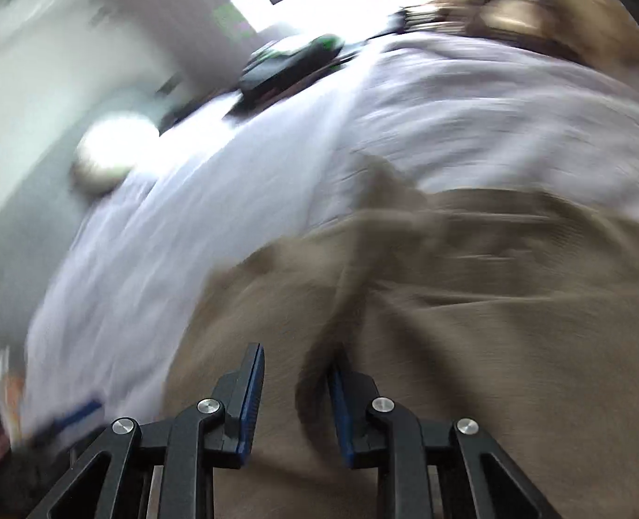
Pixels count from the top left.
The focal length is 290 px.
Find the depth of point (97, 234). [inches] 26.5
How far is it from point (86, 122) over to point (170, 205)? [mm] 1173
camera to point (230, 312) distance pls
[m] 0.201
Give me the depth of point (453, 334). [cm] 12.7
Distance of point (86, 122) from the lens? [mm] 927
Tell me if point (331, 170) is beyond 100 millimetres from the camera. Yes
